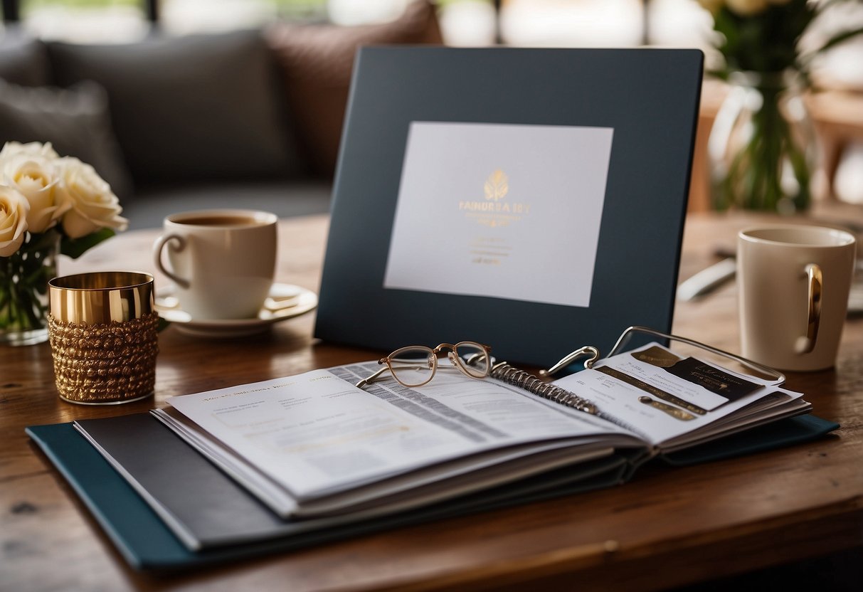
- How much depth separates the binder page at 375,425 from the white saucer at 240,327 in millimetres?
- around 252 millimeters
- How much depth separates the navy blue folder at 171,450 from the gray cushion at 189,105 in millimetres?
- around 1699 millimeters
- How much depth separates the point at 703,486 from the invitation card at 499,210 in millimetres?
- around 219 millimeters
- How much depth separates the point at 694,433 from the point at 462,96 in millimetres?
- around 222 millimeters
- From the camera, how far is the point at 605,206 in millimetres?
- around 964 millimeters
- Measure the gray cushion at 189,105 to the binder page at 375,425, straight line. Answer in millimetres.
- around 1810 millimeters
